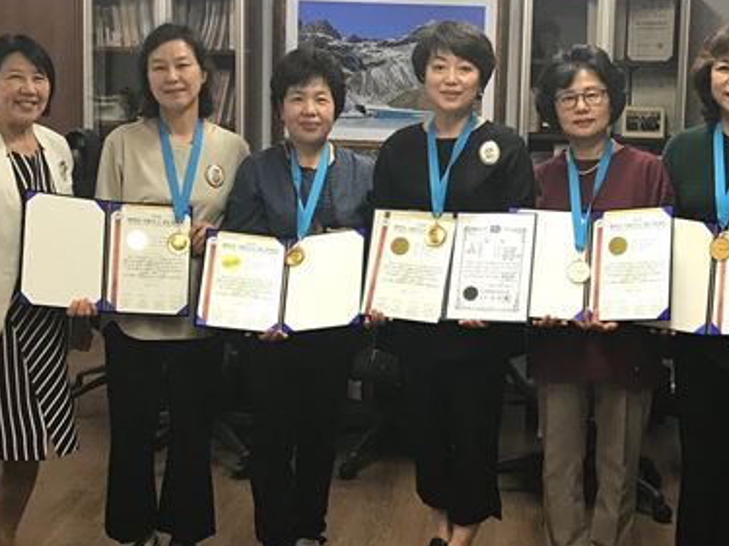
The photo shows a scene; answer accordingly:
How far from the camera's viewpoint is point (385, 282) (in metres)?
2.68

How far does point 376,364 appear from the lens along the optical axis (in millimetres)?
3910

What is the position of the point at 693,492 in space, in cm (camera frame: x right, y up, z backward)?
(80, -53, -263)

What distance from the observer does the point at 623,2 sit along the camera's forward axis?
557 cm

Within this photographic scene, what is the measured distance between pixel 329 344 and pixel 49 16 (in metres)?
3.75

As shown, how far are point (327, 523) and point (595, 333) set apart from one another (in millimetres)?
1257

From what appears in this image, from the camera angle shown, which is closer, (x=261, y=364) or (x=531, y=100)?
(x=261, y=364)

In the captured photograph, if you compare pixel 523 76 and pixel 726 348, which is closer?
pixel 726 348

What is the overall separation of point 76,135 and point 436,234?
83.9 inches

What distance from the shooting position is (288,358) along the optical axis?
109 inches

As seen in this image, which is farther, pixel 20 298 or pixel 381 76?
pixel 381 76

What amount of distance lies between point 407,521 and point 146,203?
4.46ft

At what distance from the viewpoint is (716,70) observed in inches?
97.6

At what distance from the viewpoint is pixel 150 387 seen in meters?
2.83

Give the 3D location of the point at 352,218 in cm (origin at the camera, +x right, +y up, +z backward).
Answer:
(-3, 14, -277)

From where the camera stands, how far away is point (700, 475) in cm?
261

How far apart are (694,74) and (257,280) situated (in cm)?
117

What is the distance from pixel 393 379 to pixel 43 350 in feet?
4.56

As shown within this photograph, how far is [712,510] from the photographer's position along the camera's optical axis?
263 centimetres

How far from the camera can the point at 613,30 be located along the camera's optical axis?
5576mm

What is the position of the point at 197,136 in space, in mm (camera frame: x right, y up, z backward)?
(-421, 345, -2793)
